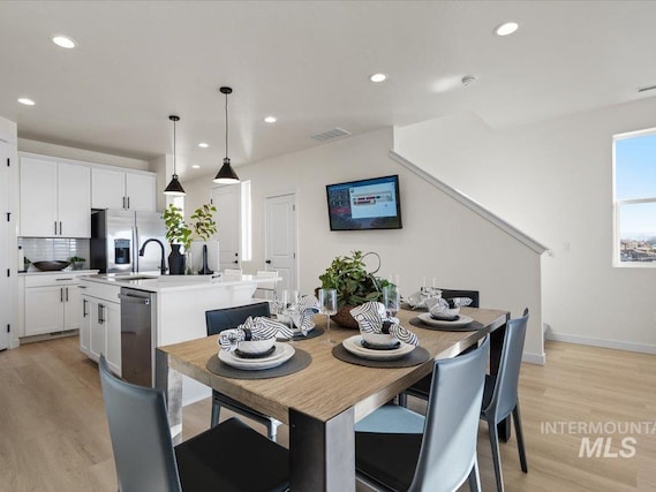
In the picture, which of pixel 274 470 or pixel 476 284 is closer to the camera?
pixel 274 470

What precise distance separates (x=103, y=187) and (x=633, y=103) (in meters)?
6.74

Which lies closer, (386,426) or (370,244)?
(386,426)

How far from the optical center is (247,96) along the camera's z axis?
11.1 feet

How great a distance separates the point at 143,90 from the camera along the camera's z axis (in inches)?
126

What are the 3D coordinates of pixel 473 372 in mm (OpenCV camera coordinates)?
(430, 378, 1074)

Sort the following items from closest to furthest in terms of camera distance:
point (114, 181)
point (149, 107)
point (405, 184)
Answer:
point (149, 107)
point (405, 184)
point (114, 181)

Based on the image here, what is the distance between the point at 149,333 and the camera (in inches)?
98.7

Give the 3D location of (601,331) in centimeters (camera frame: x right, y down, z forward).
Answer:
(309, 97, 416)

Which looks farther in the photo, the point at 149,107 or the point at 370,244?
the point at 370,244

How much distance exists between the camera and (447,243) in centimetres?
404

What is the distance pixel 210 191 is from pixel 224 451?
613 cm

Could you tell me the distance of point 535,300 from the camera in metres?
3.54

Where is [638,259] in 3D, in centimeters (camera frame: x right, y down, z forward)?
(338, 15, 402)

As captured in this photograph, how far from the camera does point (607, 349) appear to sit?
4038mm

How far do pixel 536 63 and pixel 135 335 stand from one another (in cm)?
382

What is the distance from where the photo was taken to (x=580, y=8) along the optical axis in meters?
2.24

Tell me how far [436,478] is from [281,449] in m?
0.52

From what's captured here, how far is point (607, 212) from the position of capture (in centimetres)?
413

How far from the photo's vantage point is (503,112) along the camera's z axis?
4055mm

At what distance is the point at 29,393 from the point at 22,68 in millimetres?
2645

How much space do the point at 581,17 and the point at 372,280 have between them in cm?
221

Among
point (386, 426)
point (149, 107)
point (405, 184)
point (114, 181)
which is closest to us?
point (386, 426)
